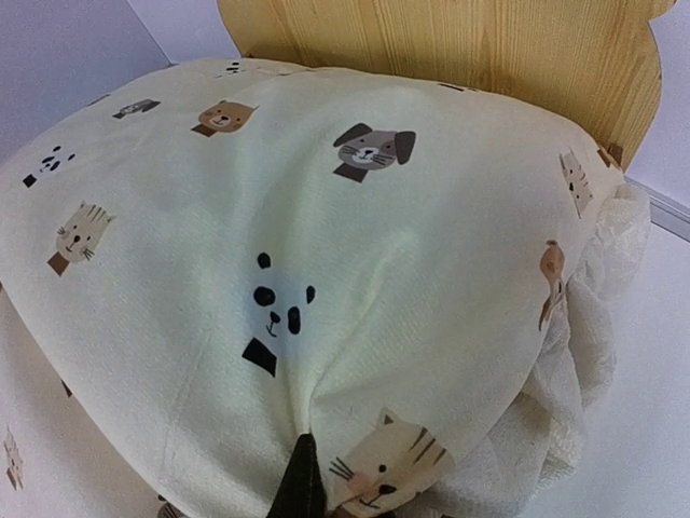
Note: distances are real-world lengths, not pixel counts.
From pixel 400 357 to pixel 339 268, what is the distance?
0.04 meters

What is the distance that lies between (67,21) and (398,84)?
0.64m

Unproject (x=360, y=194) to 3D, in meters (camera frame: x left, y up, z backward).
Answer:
(-0.009, 0.025, -0.141)

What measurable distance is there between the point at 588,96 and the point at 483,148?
115 millimetres

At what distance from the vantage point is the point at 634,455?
19.8 centimetres

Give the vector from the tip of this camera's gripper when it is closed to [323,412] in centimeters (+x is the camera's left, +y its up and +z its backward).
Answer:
(0.3, 1.2, 0.2)

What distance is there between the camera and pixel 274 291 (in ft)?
0.41

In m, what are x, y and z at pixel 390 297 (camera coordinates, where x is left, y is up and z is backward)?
(-0.016, -0.012, -0.113)

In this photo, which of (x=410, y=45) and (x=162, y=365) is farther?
(x=410, y=45)

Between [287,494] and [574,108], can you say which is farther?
[574,108]

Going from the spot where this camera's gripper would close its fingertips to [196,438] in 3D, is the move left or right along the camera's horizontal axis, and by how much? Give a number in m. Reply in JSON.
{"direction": "left", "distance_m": 0.040}

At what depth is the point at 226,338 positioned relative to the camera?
11.5cm

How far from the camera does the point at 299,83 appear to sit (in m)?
0.20

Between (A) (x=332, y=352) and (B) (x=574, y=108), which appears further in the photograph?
(B) (x=574, y=108)

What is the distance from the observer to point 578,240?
0.13m

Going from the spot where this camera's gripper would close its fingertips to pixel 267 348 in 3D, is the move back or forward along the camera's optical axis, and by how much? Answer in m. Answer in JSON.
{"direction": "forward", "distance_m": 0.020}

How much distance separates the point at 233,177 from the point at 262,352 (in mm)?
81

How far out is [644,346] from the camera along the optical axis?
23.0cm

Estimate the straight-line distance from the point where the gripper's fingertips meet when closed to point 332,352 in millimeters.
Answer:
29

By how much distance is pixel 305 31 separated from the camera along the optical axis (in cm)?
27.7

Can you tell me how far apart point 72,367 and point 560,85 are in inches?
11.53

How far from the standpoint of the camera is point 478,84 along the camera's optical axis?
23.4 centimetres

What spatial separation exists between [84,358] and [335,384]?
0.09m

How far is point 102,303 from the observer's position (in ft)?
0.39

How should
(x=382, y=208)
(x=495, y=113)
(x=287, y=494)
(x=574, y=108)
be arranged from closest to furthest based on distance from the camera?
(x=287, y=494), (x=382, y=208), (x=495, y=113), (x=574, y=108)

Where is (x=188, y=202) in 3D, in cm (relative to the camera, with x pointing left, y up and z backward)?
(6.4, 2.4, -14.8)

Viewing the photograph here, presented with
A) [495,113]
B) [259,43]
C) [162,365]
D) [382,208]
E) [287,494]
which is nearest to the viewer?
[287,494]
